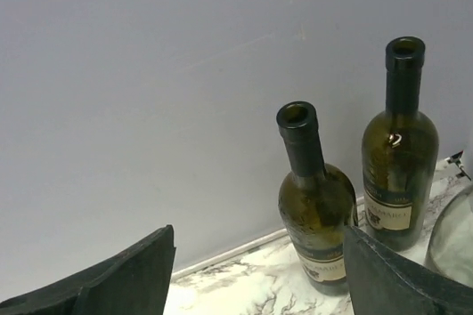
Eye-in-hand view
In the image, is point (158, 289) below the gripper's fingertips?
Yes.
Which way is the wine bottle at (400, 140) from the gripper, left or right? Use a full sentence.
Relative to my fingers, the wine bottle at (400, 140) is on my right.
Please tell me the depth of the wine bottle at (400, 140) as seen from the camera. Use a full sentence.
The camera is separated from the wine bottle at (400, 140) by 32.7 centimeters.
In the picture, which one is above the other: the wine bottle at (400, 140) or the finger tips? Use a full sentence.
In the picture, the wine bottle at (400, 140) is above the finger tips.
